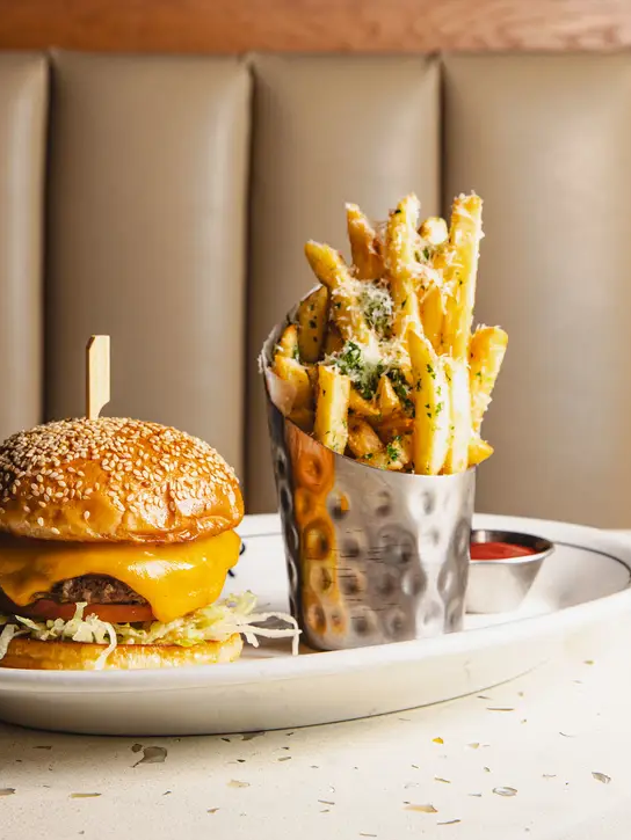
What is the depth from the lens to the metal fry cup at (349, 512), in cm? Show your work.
Opposite edges: (288, 316), (332, 649)
Actual size across the line of sight ~ 12.7 cm
Size in pixels = sqrt((332 - 288)**2 + (649 - 316)**2) = 336 px
Focal length ~ 2080 px
Distance from the camera = focal length * actual size / size in pixels = 2080 * 12.7 / 336 = 78.6 cm
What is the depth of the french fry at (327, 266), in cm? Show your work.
Opposite edges: (311, 241), (337, 288)
Actual size across the line of sight ~ 2.1 cm
Size in pixels = sqrt((337 - 311)**2 + (288 - 241)**2) = 54 px
Distance from the camera = focal length * actual size / size in pixels = 2080 * 2.1 / 54 = 80.9 cm
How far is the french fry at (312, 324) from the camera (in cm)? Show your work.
Opposite edges: (320, 285), (311, 364)
Actual size across the line of sight ~ 3.1 cm
Size in pixels = sqrt((320 - 311)**2 + (364 - 285)**2) = 80 px
Distance from the camera = focal length * actual size / size in pixels = 2080 * 3.1 / 80 = 80.6 cm
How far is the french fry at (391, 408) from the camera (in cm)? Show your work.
Opposite edges: (386, 374), (386, 443)
Actual size across the line of sight ~ 2.6 cm
Size in pixels = 443 - 374 = 69 px
Distance from the camera = focal length * actual size / size in pixels = 2080 * 2.6 / 69 = 78.4 cm
